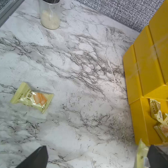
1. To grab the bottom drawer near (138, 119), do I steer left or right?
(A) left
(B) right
B
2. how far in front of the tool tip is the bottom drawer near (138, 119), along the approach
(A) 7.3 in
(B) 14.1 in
A
